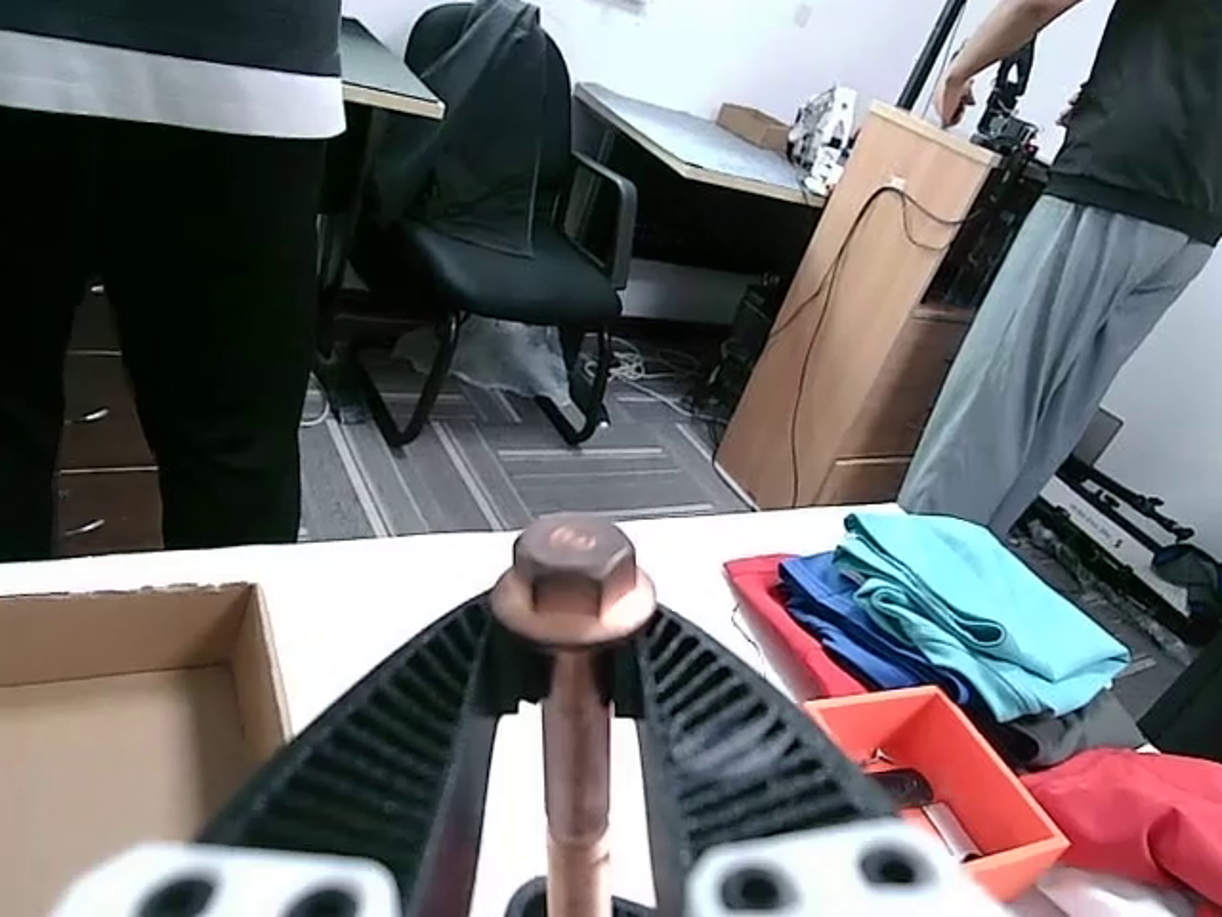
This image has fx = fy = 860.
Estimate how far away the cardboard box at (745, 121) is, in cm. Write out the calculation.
True span ≈ 19.8 cm
Endpoints: (720, 109), (787, 143)
Span in the image = sqrt((787 - 720)^2 + (143 - 109)^2) = 75 px
Depth = focal length * true span / span in the image = 860 * 19.8 / 75 = 227.0 cm
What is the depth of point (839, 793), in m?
0.087
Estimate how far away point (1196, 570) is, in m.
2.084
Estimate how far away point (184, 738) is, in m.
0.372
